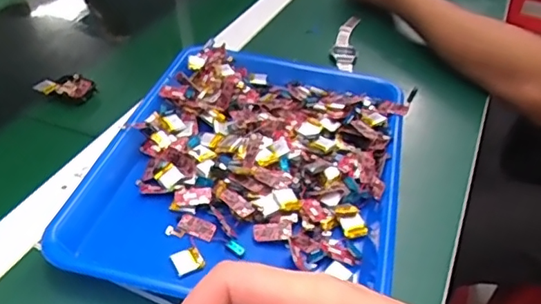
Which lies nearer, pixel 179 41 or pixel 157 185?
pixel 157 185

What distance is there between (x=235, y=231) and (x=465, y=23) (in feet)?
1.25

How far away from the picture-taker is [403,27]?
73.6cm

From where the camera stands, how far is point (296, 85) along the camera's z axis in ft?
1.90

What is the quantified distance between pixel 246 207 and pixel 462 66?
33.7 cm

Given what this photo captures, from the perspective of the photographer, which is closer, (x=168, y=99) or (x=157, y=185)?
(x=157, y=185)

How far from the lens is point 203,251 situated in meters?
0.42

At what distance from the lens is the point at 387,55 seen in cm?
71.1

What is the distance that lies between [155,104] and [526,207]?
56.0 centimetres

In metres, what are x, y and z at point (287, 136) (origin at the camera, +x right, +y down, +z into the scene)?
(0.016, -0.015, 0.509)

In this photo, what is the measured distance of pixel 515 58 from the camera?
1.904 ft

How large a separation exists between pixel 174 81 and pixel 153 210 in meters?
0.15

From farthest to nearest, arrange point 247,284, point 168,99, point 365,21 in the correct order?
point 365,21
point 168,99
point 247,284

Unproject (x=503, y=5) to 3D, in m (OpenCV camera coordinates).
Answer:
(0.431, -0.272, 1.019)

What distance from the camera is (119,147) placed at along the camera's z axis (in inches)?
18.56

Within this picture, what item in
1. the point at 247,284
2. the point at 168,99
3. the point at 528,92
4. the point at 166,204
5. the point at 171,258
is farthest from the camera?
the point at 528,92

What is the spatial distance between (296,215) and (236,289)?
21.9cm

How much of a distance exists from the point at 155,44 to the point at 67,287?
1117 mm

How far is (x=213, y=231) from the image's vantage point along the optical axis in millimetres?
425

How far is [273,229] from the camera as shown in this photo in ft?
1.40

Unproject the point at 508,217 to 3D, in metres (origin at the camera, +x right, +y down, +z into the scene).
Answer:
(0.341, 0.095, 0.787)

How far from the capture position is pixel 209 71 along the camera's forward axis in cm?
57.5

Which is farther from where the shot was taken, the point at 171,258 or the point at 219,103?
the point at 219,103
